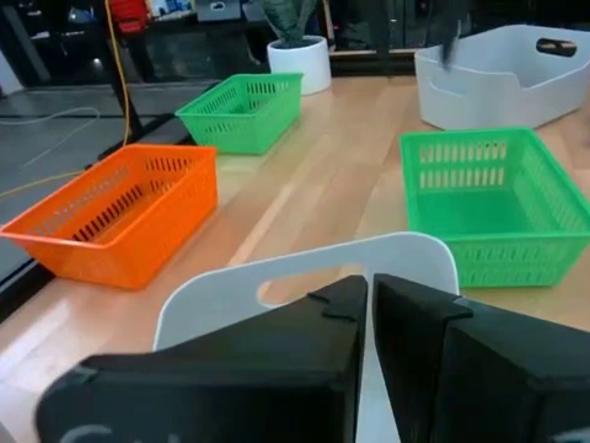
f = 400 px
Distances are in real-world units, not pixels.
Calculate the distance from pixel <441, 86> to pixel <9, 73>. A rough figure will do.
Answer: 381 centimetres.
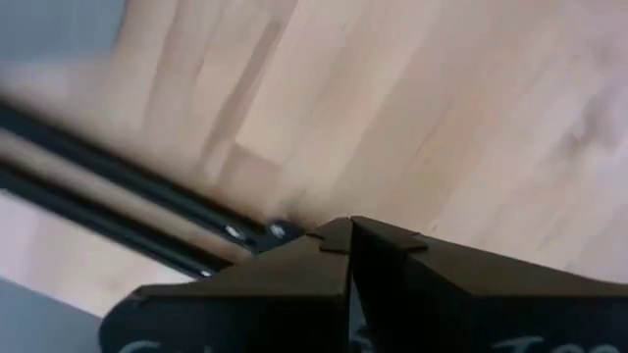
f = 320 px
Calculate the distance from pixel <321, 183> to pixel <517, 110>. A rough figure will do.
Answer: 17 centimetres.
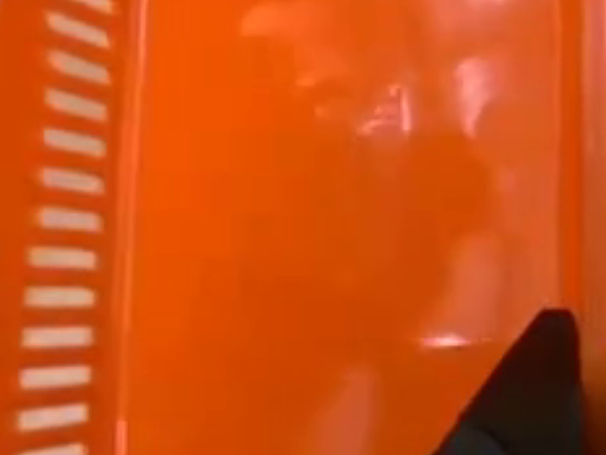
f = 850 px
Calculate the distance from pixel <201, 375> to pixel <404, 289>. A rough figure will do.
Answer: 5 centimetres.
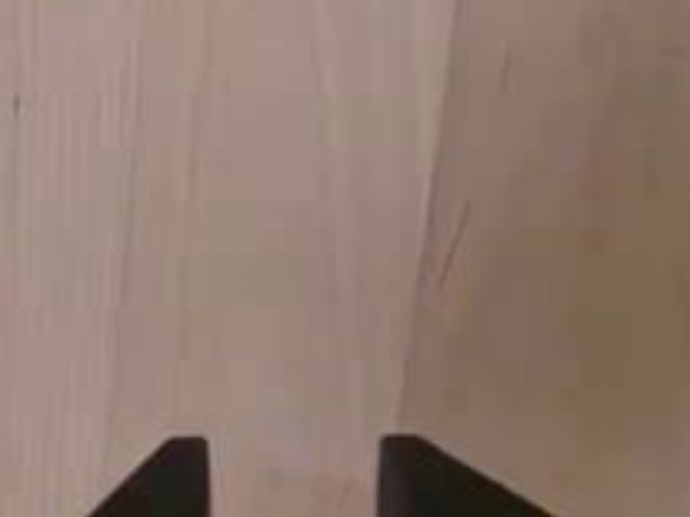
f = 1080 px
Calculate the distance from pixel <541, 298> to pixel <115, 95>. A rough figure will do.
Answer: 7 centimetres.
